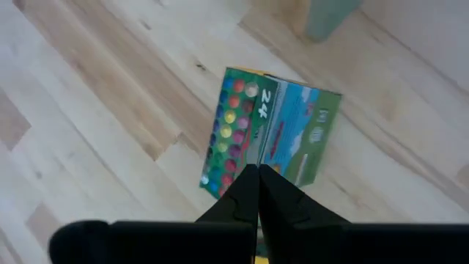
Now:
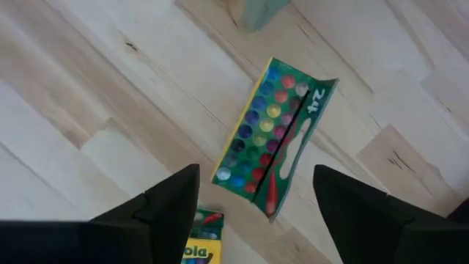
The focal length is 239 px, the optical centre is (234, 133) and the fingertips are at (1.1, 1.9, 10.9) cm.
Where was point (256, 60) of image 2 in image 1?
[321, 72]
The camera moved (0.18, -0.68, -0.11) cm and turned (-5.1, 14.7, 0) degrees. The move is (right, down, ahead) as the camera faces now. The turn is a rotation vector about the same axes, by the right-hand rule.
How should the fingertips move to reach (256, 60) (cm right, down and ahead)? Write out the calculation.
Same point in image 1: (321, 72)
Lens distortion: small
Without the rotation = (321, 72) rotated by (5.1, -14.7, 0) degrees = (257, 53)
Shift in y = 53 - 60 = -7 px, too small to triangulate
Depth by eye ≈ 21.5 cm
Right of the camera = (x - centre x) × depth / focal length = (256 - 234) × 21.5 / 239 = 2.0 cm
Down from the camera = (y - centre y) × depth / focal length = (60 - 133) × 21.5 / 239 = -6.6 cm
Offset = (right, down, depth) - fingertips = (2.0, -6.6, 21.5) - (1.1, 1.9, 10.9) = (0.9, -8.5, 10.6) cm
Between the fingers? no
